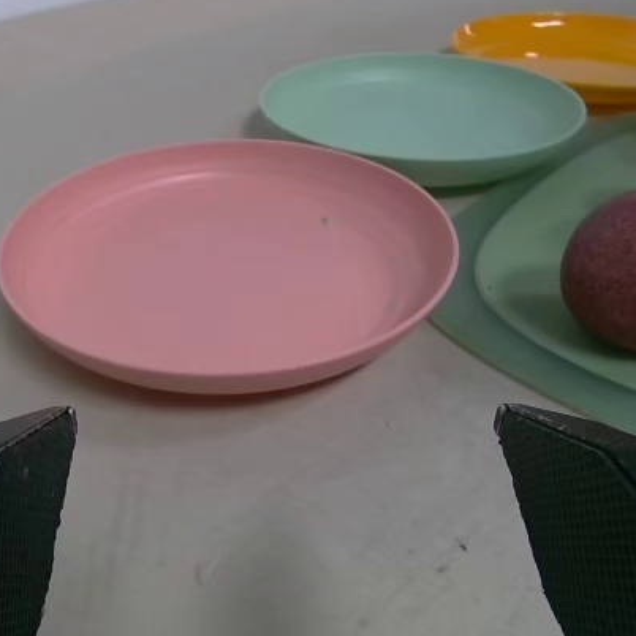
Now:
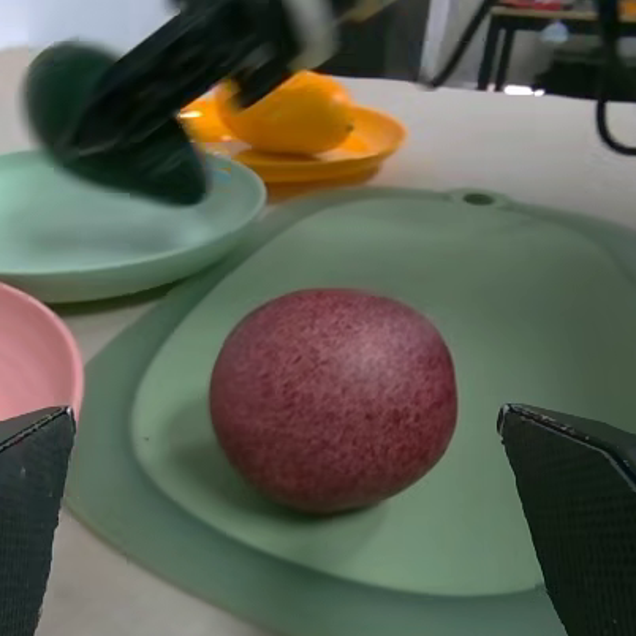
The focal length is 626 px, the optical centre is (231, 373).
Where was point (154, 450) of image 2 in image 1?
[495, 295]
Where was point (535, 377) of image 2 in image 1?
out of view
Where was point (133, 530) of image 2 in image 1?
[485, 342]
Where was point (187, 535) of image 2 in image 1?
[526, 351]
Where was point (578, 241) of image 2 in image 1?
out of view
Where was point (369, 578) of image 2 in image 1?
out of view
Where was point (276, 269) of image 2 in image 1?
[591, 179]
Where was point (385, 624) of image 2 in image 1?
out of view
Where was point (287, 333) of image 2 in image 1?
out of view
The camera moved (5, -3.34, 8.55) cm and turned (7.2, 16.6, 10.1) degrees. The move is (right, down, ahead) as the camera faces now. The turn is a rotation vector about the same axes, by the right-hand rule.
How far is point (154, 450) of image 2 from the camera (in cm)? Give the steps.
Same point in image 1: (495, 295)
Lens distortion: small
Without the rotation = (495, 295) rotated by (-7.2, -16.6, -10.1) degrees = (289, 351)
Parallax in x = 289 - 154 = 135 px
Pixels from centre = 289 - 231 = 58 px
Depth = (focal length * move right - pixels from centre * move ahead) / parallax = (626 * 5 - 58 * 8.55) / 135 = (3130 - 495.9) / 135 = 2634.1 / 135 = 19.5 cm
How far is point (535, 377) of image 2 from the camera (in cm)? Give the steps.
Same point in image 1: out of view, so can't triangulate
Depth by eye ~ 21.5 cm
